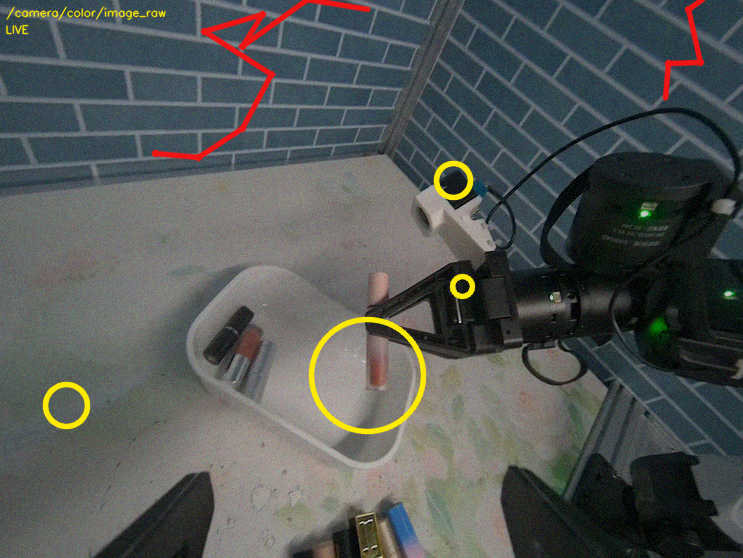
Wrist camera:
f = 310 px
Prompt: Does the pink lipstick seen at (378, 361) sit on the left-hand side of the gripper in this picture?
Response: No.

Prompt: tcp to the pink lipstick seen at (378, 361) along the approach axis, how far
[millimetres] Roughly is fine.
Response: Approximately 139 millimeters.

